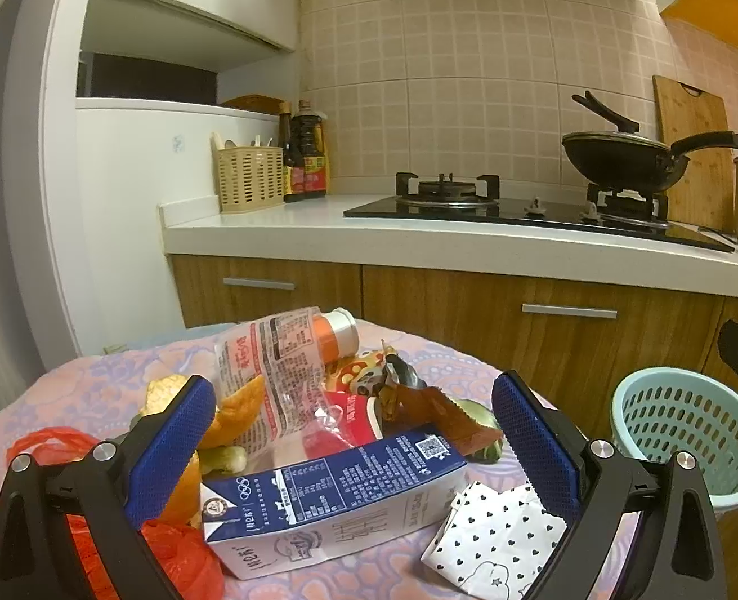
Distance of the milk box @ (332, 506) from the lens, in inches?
Around 5.5 in
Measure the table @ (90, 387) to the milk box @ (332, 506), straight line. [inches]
Around 12.1 in
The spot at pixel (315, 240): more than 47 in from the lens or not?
No
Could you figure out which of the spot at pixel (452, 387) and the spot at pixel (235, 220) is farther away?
The spot at pixel (235, 220)
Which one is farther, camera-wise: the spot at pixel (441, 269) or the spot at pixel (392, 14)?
The spot at pixel (392, 14)
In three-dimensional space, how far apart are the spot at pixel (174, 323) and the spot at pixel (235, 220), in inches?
Around 9.9 in
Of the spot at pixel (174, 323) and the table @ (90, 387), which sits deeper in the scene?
The spot at pixel (174, 323)
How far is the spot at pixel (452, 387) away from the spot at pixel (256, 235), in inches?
Around 14.7 in
